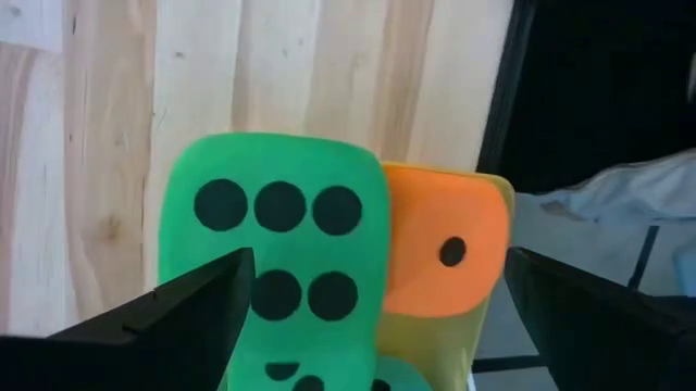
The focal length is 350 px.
If a push sent the green die at [273, 255] sliding away from the orange-red die at [446, 255], which direction would it head from the camera's viewpoint, left or right?
left
If the green die at [273, 255] and the orange-red die at [446, 255] traded places, would the orange-red die at [446, 255] then be on the right or left of the green die at [273, 255] in the photo?
left
